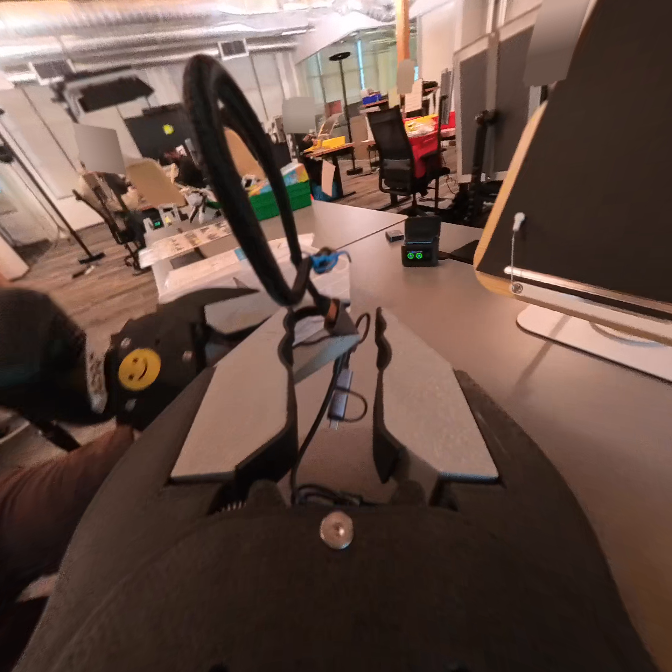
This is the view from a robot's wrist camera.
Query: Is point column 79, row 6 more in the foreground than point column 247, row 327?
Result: No.
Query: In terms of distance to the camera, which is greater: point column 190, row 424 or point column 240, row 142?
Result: point column 240, row 142
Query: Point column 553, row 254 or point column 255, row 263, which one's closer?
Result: point column 255, row 263
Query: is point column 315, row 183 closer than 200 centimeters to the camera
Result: No.
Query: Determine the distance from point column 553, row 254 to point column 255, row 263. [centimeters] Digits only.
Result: 35.9
